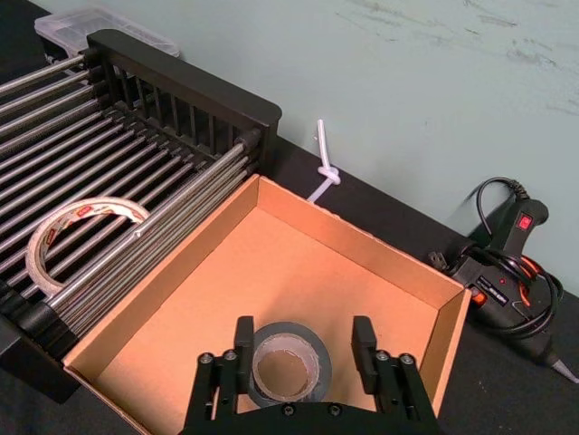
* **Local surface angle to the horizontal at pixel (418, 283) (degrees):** 88
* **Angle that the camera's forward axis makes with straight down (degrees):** 40
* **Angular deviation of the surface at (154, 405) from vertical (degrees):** 89
